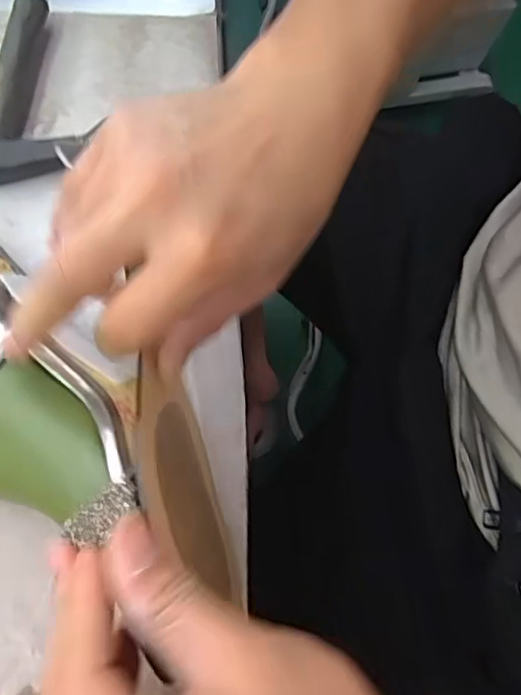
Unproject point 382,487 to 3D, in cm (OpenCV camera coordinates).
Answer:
(10.3, 11.6, 54.1)

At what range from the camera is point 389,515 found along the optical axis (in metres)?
0.532

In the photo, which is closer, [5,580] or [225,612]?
[225,612]

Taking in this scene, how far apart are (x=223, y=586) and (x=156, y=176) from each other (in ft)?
0.581

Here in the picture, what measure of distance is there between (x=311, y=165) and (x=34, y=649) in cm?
26.0

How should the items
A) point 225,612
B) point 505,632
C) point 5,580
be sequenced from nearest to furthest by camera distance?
point 225,612, point 5,580, point 505,632

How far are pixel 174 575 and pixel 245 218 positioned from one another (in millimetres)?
123

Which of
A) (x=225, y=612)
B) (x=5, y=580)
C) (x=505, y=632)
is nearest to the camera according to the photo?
(x=225, y=612)

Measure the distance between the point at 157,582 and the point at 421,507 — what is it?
375mm

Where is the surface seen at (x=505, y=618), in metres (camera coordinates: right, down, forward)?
(0.175, 0.191, 0.478)

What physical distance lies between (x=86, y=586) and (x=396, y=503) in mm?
384

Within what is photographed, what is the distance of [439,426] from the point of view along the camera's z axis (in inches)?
21.26

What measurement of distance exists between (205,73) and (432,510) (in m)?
0.400

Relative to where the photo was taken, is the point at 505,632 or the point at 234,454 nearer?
the point at 234,454

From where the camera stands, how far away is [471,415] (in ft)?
1.322

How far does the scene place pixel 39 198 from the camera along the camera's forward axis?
32.1 centimetres

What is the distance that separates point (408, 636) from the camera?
483 mm

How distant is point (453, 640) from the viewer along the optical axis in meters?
0.479

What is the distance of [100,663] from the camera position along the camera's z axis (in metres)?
0.181

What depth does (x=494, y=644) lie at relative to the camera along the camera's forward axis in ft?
1.548

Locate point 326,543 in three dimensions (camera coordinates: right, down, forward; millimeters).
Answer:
(52, 161, 531)

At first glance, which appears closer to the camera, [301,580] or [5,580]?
[5,580]

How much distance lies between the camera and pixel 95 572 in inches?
7.83
